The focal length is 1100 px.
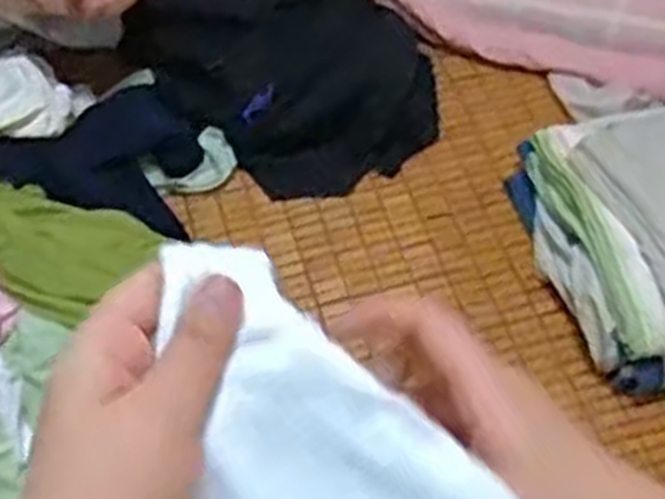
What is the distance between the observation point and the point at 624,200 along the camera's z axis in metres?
1.017

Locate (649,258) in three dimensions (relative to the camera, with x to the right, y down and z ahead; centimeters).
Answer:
(27.0, 0.7, 95.7)

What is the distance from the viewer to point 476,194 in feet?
3.767

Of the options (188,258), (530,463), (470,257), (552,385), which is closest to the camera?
(188,258)

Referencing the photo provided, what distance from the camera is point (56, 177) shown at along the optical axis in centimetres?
110.2

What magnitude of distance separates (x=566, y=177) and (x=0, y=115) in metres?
0.566

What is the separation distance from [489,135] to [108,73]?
0.443 metres

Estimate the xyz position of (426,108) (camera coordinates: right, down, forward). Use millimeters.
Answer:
(101, -153, 1192)

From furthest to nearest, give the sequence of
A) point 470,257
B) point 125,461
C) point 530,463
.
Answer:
point 470,257
point 530,463
point 125,461

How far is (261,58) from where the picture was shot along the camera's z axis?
1.216 m

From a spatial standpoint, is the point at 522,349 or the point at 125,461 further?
the point at 522,349

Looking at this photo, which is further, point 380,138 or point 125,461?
point 380,138

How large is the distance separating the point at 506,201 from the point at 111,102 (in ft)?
1.388

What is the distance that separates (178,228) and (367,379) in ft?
2.526

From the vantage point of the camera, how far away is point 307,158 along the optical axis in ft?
3.834

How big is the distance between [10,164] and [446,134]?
0.458m

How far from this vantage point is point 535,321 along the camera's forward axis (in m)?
1.035

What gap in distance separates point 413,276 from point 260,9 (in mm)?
380

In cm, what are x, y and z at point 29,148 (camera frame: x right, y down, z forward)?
(-30.6, -10.2, 109.7)

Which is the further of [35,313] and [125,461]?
[35,313]

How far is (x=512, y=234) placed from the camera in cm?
112.3

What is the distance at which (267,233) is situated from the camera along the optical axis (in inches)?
43.76

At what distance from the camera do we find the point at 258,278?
1.196 feet
